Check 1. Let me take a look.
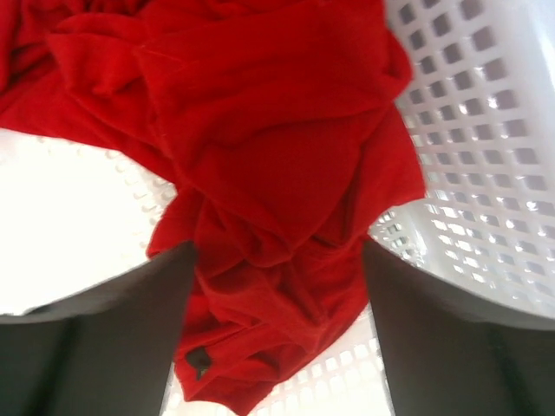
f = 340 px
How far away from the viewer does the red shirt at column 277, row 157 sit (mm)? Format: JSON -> {"result_mm": 139}
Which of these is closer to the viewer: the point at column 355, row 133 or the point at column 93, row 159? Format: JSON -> {"result": "point at column 355, row 133"}
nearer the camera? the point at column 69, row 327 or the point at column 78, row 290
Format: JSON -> {"result": "point at column 69, row 327"}
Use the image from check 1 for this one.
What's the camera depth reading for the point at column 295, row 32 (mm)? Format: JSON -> {"result_mm": 131}
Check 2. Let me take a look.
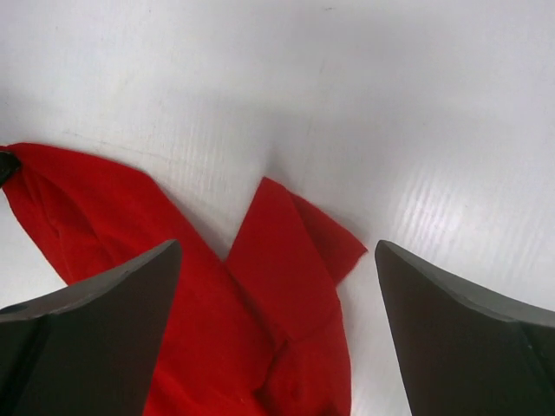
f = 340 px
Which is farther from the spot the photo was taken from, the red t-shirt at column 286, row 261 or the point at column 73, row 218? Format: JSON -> {"result": "point at column 73, row 218"}
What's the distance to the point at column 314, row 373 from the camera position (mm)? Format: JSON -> {"result_mm": 216}
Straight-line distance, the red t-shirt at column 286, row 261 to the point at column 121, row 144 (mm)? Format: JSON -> {"result_mm": 151}
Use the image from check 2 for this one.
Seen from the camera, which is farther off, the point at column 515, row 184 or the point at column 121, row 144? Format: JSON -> {"result": "point at column 121, row 144"}
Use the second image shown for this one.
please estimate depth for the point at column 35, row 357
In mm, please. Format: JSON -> {"result_mm": 62}
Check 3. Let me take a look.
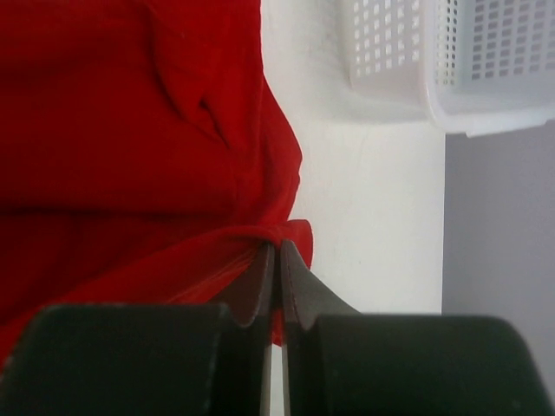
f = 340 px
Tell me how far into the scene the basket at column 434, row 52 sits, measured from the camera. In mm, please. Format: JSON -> {"result_mm": 214}
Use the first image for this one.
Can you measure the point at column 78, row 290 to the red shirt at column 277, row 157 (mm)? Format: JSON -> {"result_mm": 188}
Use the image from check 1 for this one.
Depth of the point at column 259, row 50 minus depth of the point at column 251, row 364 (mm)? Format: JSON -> {"result_mm": -68}
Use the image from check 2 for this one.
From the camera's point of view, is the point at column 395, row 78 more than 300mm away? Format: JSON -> {"result": false}
